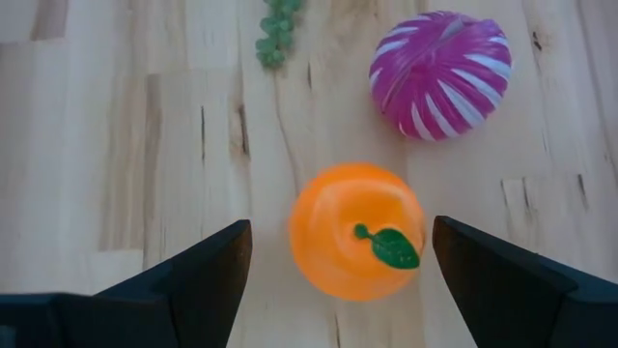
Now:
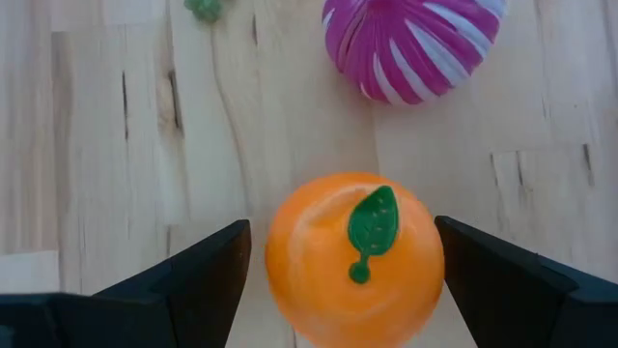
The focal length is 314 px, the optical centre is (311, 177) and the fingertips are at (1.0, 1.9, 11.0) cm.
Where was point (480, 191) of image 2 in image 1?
[492, 210]
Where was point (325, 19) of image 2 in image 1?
[373, 75]
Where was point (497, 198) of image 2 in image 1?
[506, 215]
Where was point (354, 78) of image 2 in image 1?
[394, 119]
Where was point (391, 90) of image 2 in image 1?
[424, 129]
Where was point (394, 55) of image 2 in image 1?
[428, 104]
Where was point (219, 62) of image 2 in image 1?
[280, 100]
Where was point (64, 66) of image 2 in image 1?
[155, 101]
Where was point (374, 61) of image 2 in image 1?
[412, 107]
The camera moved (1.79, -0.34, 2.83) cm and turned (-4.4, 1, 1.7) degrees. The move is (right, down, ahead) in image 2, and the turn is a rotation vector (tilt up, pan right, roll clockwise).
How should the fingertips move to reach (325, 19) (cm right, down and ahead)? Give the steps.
Same point in image 1: (373, 75)
Lens distortion: small
Corrected for the turn = (373, 75) rotated by (4.4, -1, -1.7) degrees = (366, 46)
Parallax in x = 366 - 325 = 41 px
Pixels from centre = 366 - 311 = 55 px
Depth = (focal length * move right - pixels from centre * move ahead) / parallax = (314 * 1.79 - 55 * 2.83) / 41 = (562.06 - 155.65) / 41 = 406.41 / 41 = 9.9 cm
Right of the camera = (x - centre x) * depth / focal length = (325 - 311) * 9.9 / 314 = 0.4 cm
Down from the camera = (y - centre y) * depth / focal length = (19 - 177) * 9.9 / 314 = -5.0 cm
Offset = (right, down, depth) - fingertips = (0.4, -5.0, 9.9) - (1.0, 1.9, 11.0) = (-0.6, -6.9, -1.1) cm
Between the fingers? no
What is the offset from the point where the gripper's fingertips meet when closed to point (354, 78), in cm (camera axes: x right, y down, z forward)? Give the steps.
Same point in image 1: (394, 119)
Lens distortion: small
Corrected for the turn = (394, 119) rotated by (4.4, -1, -1.7) degrees = (387, 92)
Parallax in x = 387 - 354 = 33 px
Pixels from centre = 387 - 311 = 76 px
Depth = (focal length * move right - pixels from centre * move ahead) / parallax = (314 * 1.79 - 76 * 2.83) / 33 = (562.06 - 215.08) / 33 = 346.98 / 33 = 10.5 cm
Right of the camera = (x - centre x) * depth / focal length = (354 - 311) * 10.5 / 314 = 1.4 cm
Down from the camera = (y - centre y) * depth / focal length = (78 - 177) * 10.5 / 314 = -3.3 cm
Offset = (right, down, depth) - fingertips = (1.4, -3.3, 10.5) - (1.0, 1.9, 11.0) = (0.4, -5.2, -0.5) cm
Between the fingers? no
